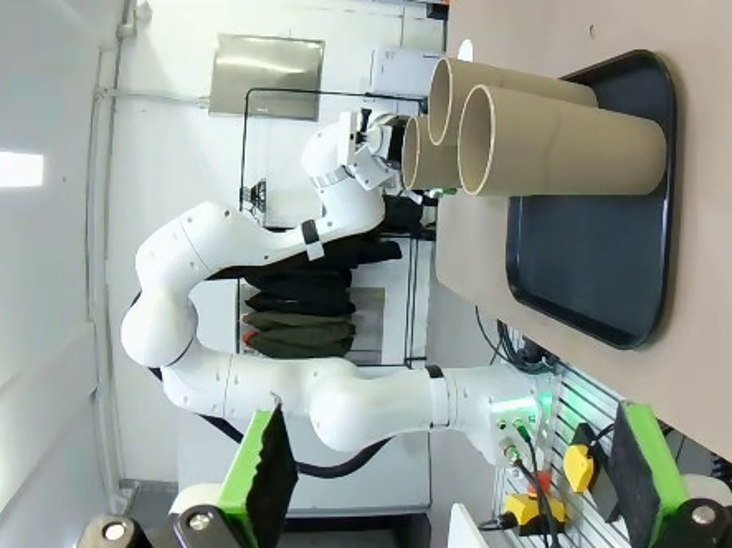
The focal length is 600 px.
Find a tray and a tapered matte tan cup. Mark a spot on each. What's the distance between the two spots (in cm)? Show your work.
Tray: pixel (585, 255), depth ≈ 60.3 cm
Tapered matte tan cup: pixel (526, 144), depth ≈ 42.0 cm
Offset in the image plane ≈ 11.9 cm
Depth offset = 60.3 - 42.0 = 18.3 cm
Straight-line distance = sqrt(offset in the image plane^2 + depth offset^2) = sqrt(11.9^2 + 18.3^2) = 21.8 cm
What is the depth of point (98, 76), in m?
3.40
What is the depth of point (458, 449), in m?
3.82
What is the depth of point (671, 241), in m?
0.46
